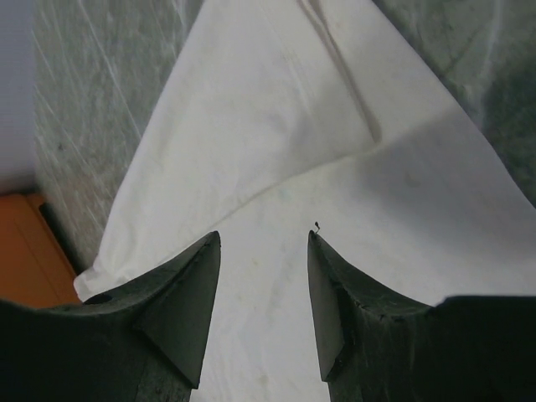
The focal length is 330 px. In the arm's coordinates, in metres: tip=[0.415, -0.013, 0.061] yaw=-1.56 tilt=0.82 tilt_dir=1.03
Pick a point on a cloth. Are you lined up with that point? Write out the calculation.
Cloth: pixel (300, 116)
Where the gripper would land if it went straight down: (323, 204)
Error right in the image ≈ -0.018 m
Error up in the image ≈ 0.045 m
Image right, in the arm's axes = (cos(yaw), sin(yaw)) = (cos(-1.56), sin(-1.56)) = (0.011, -1.000)
Image up, in the arm's axes = (-sin(yaw), cos(yaw)) = (1.000, 0.011)
Move = error right × image right + error up × image up = -0.018 × (0.011, -1.000) + 0.045 × (1.000, 0.011) = (0.045, 0.018) m
New position = tip + move = (0.415, -0.013) + (0.045, 0.018) = (0.460, 0.005) m
Distance to move = √(0.045² + 0.018²) = 0.048 m
Lined up (within 0.02 m)? 0.048 ≥ 0.02, so no
